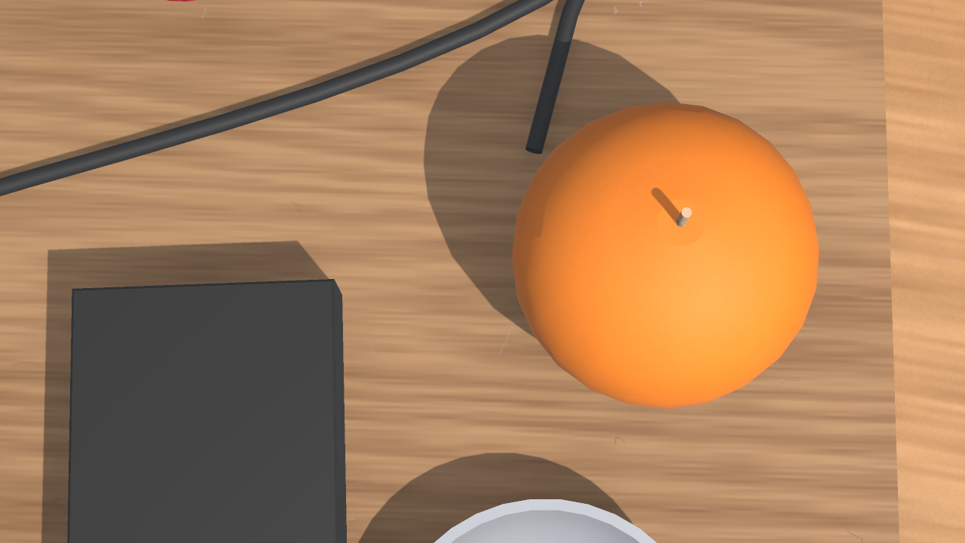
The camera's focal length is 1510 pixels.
Query: Estimate the camera's range to the spot at (231, 285).
1: 0.21 meters
2: 0.10 meters
3: 0.42 meters
Result: 3: 0.42 meters
Query: How far from the camera would you say the spot at (128, 167) is?
1: 0.19 meters
2: 0.29 meters
3: 0.45 meters
4: 0.12 meters
Result: 3: 0.45 meters
Query: distance camera the spot at (218, 126)
1: 0.22 meters
2: 0.45 meters
Result: 2: 0.45 meters
Query: How far away does the spot at (764, 322) sit from the point where this was shot?
1: 0.71 meters
2: 0.38 meters
3: 0.11 meters
4: 0.20 meters
Result: 2: 0.38 meters
Query: depth from camera for the spot at (90, 331)
1: 0.26 meters
2: 0.42 meters
Result: 2: 0.42 meters
Query: Let me know the depth of the spot at (622, 385).
1: 0.63 meters
2: 0.24 meters
3: 1.02 meters
4: 0.39 meters
Result: 4: 0.39 meters
